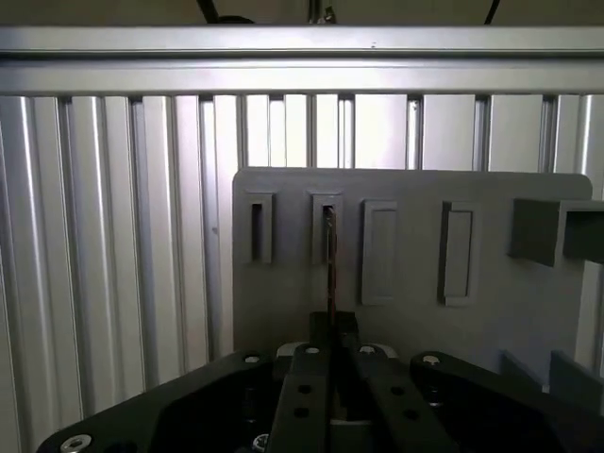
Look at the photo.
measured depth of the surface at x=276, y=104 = 8.3 in
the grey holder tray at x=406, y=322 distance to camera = 8.5 in
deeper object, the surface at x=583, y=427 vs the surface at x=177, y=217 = The surface at x=177, y=217
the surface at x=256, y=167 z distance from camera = 8.2 in
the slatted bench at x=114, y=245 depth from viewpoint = 8.6 in
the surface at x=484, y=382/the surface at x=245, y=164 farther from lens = The surface at x=245, y=164
